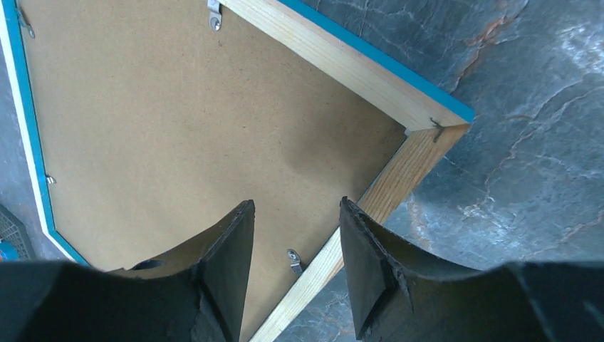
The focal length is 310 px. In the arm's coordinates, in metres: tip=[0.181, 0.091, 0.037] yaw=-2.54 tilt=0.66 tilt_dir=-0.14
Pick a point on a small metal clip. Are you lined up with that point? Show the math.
Small metal clip: at (294, 258)
Going straight down, the gripper lands at: (319, 185)
Offset right in the image ≈ -0.016 m
Offset up in the image ≈ -0.057 m
Image right, in the arm's axes = (cos(yaw), sin(yaw)) = (cos(-2.54), sin(-2.54)) = (-0.824, -0.566)
Image up, in the arm's axes = (-sin(yaw), cos(yaw)) = (0.566, -0.824)
Move = offset right · image right + offset up · image up = -0.016 · (-0.824, -0.566) + (-0.057) · (0.566, -0.824) = (-0.019, 0.056) m
Target = tip + move = (0.181, 0.091) + (-0.019, 0.056) = (0.162, 0.147) m
Distance to move = √((-0.019)² + 0.056²) = 0.059 m
Lined up (within 0.02 m)? 0.059 ≥ 0.02, so no
